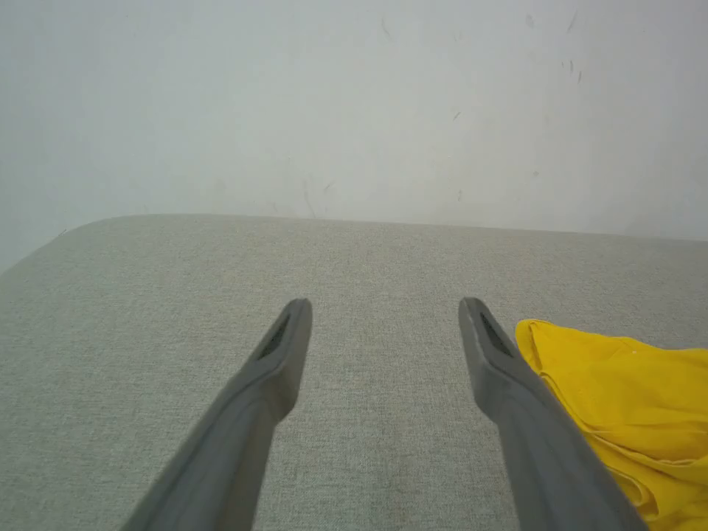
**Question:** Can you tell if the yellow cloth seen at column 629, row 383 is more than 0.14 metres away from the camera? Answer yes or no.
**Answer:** Yes

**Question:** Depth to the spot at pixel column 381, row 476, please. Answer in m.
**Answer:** 0.194 metres

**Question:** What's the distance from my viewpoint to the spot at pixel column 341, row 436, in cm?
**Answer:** 21.1 centimetres

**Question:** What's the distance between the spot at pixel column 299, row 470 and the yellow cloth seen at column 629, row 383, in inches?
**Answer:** 7.7 inches

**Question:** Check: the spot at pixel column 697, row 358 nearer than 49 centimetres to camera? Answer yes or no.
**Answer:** Yes

